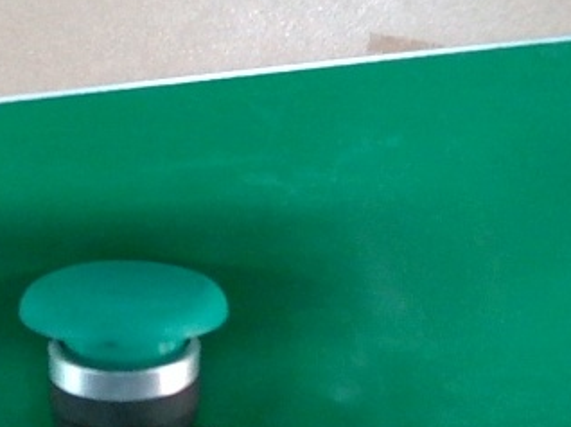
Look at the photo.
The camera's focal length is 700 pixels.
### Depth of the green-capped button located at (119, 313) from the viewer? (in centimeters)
The camera is 13.5 cm from the green-capped button located at (119, 313).

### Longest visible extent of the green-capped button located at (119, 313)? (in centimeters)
About 4.1 cm.

